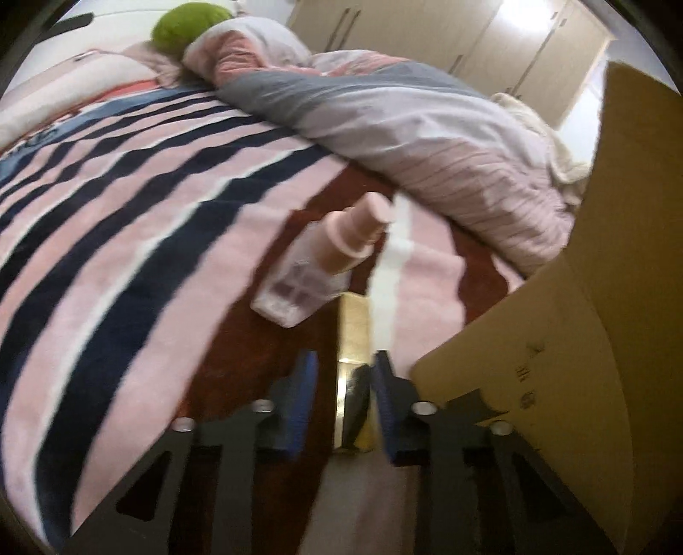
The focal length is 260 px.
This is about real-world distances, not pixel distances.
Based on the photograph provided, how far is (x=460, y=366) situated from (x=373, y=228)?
72 mm

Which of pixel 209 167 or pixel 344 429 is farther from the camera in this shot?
pixel 209 167

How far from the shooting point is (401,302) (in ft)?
0.594

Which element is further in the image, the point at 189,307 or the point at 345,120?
the point at 345,120

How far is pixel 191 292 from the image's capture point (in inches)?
5.22

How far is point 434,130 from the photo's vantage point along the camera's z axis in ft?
0.913

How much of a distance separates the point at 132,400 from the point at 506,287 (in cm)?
33.6

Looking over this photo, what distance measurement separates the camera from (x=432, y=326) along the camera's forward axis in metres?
0.175

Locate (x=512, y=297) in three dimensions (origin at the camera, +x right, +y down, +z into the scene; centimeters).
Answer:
(6.9, 0.3, 8.9)

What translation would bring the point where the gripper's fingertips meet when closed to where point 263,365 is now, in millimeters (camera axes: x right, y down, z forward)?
(-40, 1, -4)

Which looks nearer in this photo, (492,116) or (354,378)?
(354,378)

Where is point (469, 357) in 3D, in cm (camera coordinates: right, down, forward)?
(5.7, 2.9, 10.3)

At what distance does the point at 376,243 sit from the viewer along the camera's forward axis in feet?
0.662

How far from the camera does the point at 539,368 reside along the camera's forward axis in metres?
0.065

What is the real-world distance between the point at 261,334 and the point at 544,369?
0.130 meters

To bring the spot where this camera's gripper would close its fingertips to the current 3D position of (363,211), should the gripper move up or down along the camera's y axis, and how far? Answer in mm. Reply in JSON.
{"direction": "up", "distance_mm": 67}

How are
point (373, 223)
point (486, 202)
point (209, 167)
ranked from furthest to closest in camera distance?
1. point (486, 202)
2. point (209, 167)
3. point (373, 223)

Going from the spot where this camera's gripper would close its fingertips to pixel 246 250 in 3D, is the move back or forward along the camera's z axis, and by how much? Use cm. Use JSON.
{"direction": "forward", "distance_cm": 3.4}

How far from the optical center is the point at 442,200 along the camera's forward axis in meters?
0.309

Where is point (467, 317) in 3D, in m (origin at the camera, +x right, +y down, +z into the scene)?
(0.102, 0.021, 0.194)

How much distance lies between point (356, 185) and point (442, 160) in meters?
0.115

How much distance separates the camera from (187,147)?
0.729 feet

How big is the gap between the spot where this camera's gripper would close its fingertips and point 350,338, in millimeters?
14

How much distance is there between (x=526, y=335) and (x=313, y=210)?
184 millimetres

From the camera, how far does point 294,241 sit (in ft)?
0.591

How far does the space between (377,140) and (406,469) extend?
0.342 m

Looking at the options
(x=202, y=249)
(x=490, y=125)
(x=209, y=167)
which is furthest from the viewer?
(x=490, y=125)
